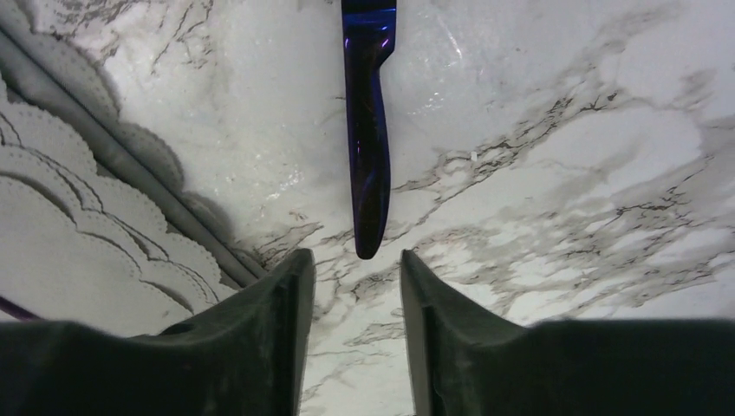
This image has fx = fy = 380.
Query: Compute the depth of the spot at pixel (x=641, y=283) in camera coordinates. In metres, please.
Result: The range from the camera to the spot at pixel (x=641, y=283) is 0.226 m.
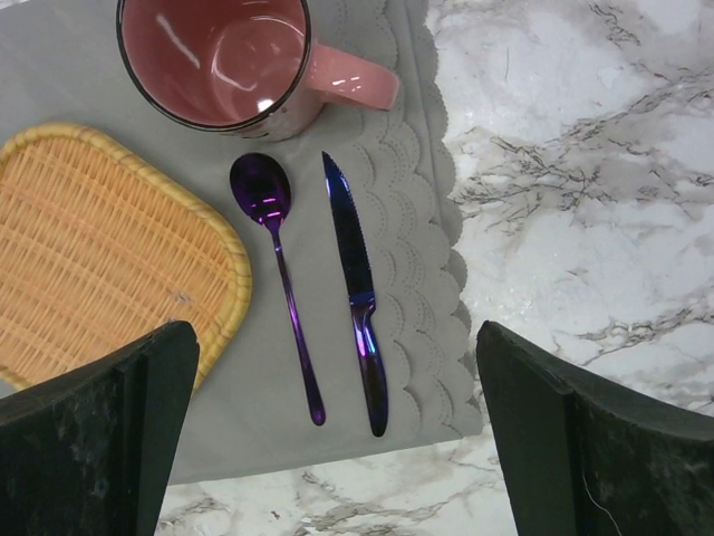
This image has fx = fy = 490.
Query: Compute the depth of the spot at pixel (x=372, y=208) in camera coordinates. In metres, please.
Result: The range from the camera to the spot at pixel (x=372, y=208) is 0.341 m.
